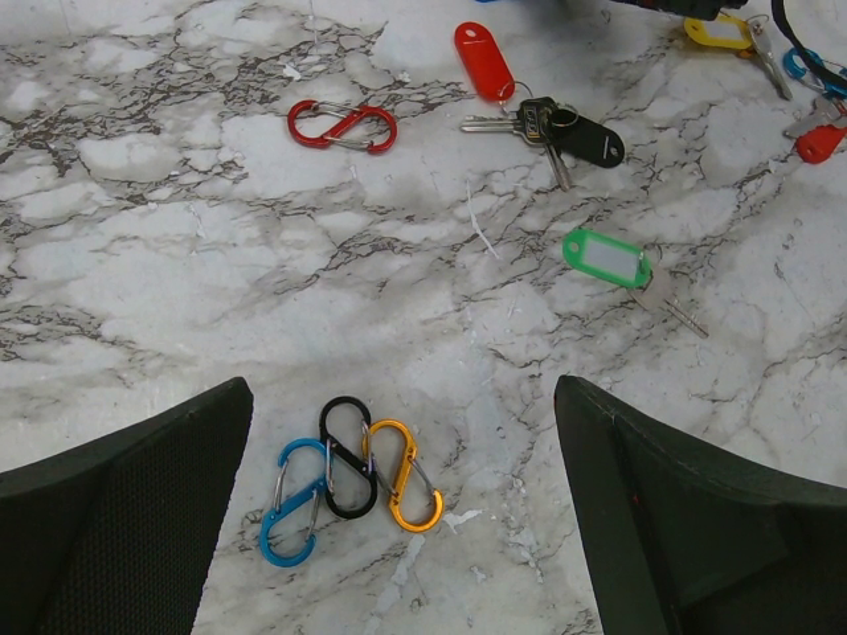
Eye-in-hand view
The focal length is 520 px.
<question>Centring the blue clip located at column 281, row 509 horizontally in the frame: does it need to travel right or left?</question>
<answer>Right</answer>
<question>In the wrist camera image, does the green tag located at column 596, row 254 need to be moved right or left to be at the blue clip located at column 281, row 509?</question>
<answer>Left</answer>
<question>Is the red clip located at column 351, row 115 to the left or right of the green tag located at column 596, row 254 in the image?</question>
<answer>Left</answer>
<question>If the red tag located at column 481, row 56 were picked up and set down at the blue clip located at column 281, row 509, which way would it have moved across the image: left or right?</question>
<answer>Left</answer>
